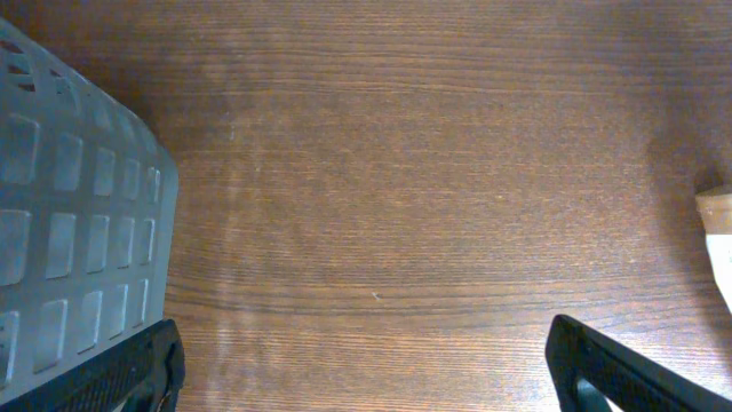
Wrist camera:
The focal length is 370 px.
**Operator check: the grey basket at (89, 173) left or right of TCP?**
Left.

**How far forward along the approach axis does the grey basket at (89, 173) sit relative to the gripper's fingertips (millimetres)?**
Approximately 88 millimetres.

